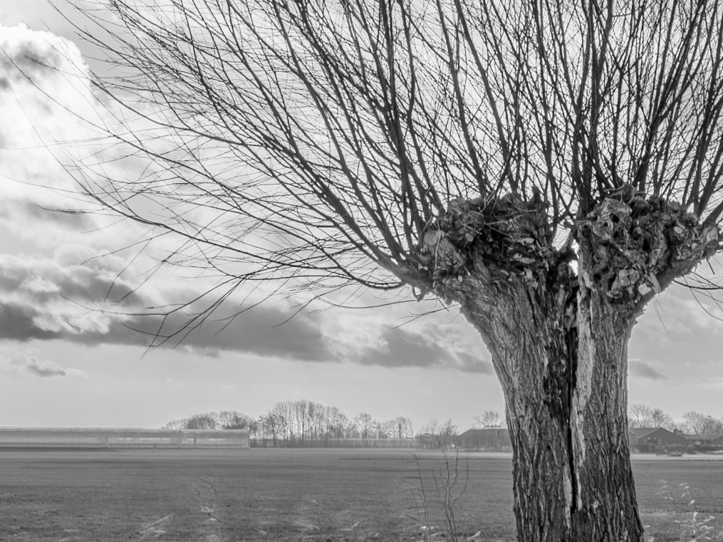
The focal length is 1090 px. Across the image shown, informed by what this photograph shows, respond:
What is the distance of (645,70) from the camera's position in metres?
8.53

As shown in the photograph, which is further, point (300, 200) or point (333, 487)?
point (333, 487)

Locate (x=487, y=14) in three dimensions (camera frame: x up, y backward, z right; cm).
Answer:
(196, -832, 96)

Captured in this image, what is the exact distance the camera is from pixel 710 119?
8.63 m

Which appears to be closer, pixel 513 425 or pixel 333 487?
pixel 513 425

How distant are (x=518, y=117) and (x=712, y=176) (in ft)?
5.84

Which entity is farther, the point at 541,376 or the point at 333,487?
the point at 333,487

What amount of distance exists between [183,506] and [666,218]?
1970 inches

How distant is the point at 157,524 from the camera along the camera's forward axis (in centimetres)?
4210

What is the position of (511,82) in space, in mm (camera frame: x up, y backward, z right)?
(1445, -8372, 1129)

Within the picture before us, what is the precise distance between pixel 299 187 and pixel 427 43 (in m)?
1.58

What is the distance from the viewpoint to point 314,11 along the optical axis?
8.52 meters

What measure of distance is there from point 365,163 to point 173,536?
32.5 metres

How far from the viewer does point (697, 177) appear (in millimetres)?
9037

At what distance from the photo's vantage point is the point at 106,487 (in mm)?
71805

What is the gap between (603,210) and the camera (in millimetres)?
8784

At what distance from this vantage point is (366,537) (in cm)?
3714

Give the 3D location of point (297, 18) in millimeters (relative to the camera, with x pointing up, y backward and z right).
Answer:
(1995, -8452, -501)

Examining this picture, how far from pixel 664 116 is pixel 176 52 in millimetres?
3927

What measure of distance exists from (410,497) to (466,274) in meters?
55.7

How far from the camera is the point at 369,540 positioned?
35.7 metres
